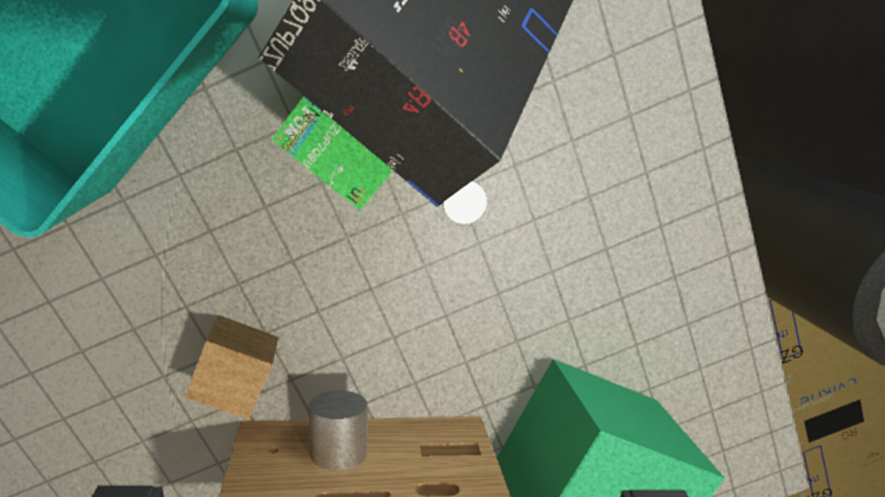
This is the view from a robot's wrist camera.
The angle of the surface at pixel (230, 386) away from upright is 90°.
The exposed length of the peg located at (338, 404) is 1.2 inches.
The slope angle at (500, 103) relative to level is 49°.
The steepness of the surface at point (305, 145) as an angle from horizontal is 0°.
